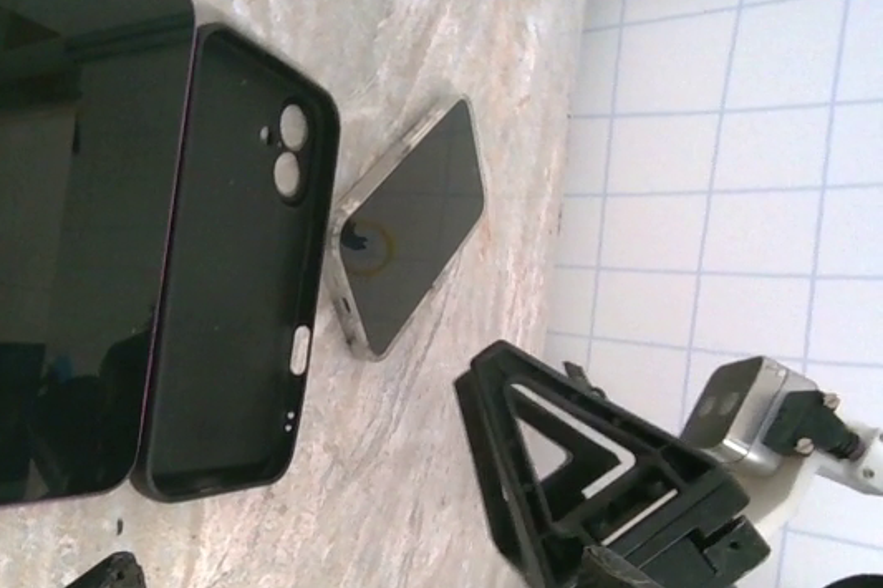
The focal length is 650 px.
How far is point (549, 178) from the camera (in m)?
0.532
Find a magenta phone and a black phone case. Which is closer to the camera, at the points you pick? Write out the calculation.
Magenta phone: pixel (33, 126), depth ≈ 15.2 cm
Black phone case: pixel (244, 264), depth ≈ 22.7 cm
Depths: 15.2 < 22.7
Closer to the camera: magenta phone
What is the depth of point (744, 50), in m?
0.565
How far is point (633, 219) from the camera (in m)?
0.609
